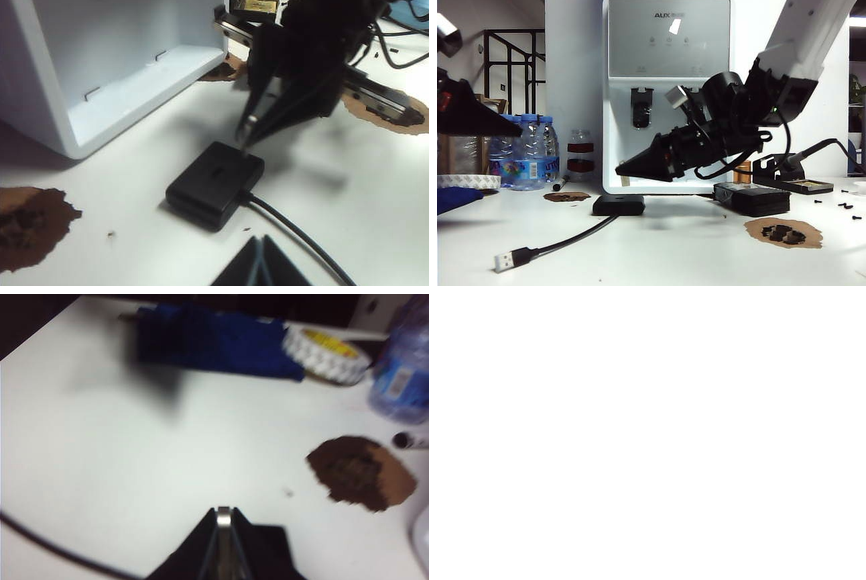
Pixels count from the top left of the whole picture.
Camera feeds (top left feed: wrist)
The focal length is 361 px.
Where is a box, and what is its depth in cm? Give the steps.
Position in the image: (215, 184)
Edge pixels: (185, 217), (243, 154)
Apparent size = √((243 − 185)² + (217 − 154)²) = 86 px
Real size ≈ 7.3 cm
Depth = focal length × real size / apparent size = 361 × 7.3 / 86 = 30.6 cm
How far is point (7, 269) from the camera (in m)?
0.254
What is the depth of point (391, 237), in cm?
28.9
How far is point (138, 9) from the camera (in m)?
0.371
